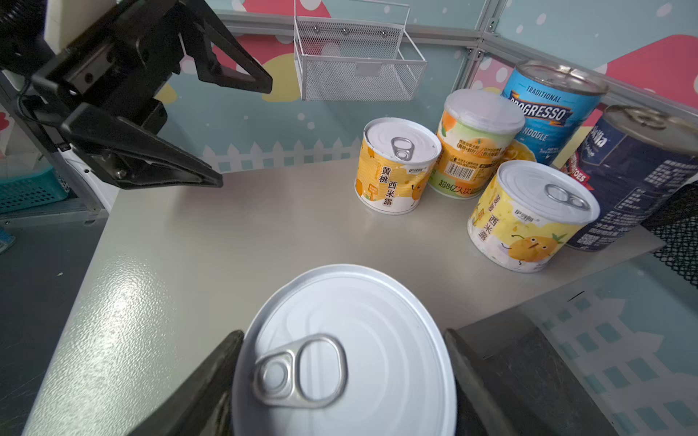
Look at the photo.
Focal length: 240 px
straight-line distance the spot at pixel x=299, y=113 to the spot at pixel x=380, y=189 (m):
0.502
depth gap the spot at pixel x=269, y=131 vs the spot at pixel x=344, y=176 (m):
0.383
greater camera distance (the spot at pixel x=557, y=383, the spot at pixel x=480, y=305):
spot at pixel x=557, y=383
